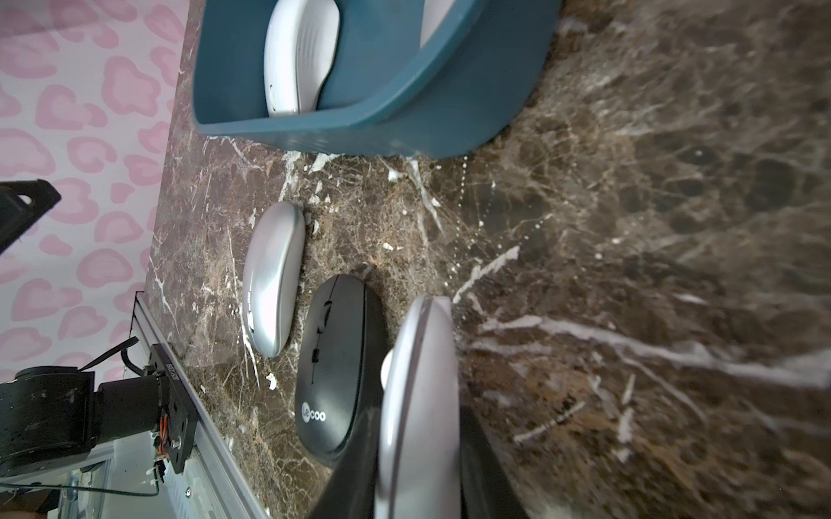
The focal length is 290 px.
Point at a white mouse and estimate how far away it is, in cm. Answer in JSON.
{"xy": [304, 24], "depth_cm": 19.7}
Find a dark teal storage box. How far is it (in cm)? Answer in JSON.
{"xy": [408, 100], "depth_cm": 8.4}
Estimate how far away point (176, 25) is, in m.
0.543
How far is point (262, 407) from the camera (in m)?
0.242
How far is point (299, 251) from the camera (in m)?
0.213
